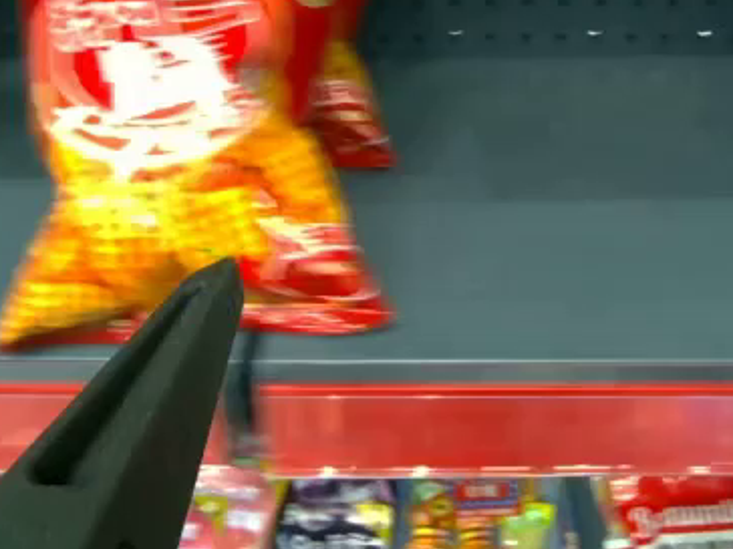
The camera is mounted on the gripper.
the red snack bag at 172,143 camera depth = 21.8cm.
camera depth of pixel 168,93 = 22.2cm.
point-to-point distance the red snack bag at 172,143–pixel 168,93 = 1.7cm.
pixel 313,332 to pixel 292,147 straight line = 6.4cm.
